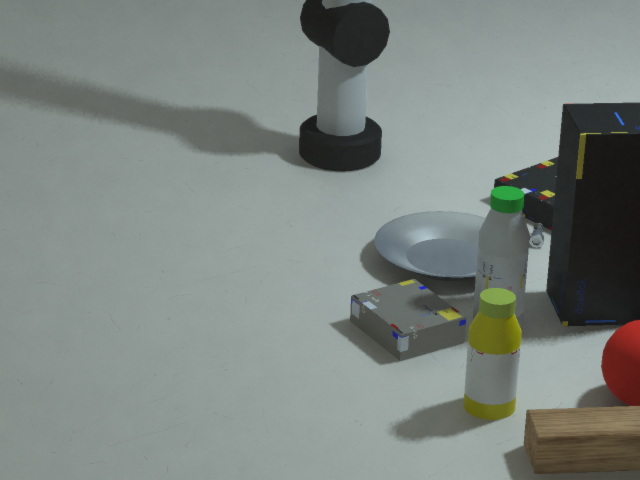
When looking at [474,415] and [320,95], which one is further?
[320,95]

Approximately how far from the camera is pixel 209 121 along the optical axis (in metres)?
2.256

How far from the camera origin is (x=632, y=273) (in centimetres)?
183.1

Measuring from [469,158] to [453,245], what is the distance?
0.738ft

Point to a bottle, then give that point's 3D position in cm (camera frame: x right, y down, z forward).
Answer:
[493,357], at (14.5, 9.8, 167.0)

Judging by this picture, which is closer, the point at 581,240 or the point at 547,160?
the point at 581,240

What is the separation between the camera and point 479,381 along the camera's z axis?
5.525 feet

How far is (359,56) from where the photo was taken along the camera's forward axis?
82.45 inches

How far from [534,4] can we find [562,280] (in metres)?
0.872

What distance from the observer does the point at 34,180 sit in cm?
210.1

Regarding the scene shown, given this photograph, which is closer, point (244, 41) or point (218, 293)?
point (218, 293)

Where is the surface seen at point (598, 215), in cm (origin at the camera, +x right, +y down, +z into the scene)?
(25.1, -2.2, 180.0)

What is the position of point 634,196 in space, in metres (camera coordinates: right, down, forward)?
(0.283, -0.039, 1.795)

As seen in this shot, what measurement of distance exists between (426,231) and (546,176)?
0.538ft

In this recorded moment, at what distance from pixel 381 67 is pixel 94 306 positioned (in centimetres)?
68.7

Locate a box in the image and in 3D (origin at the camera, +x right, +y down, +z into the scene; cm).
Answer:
[407,319], at (7.8, 7.1, 179.3)

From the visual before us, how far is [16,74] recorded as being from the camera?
236.6cm

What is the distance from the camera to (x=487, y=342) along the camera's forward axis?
1665 millimetres

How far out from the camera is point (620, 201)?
1.796 metres
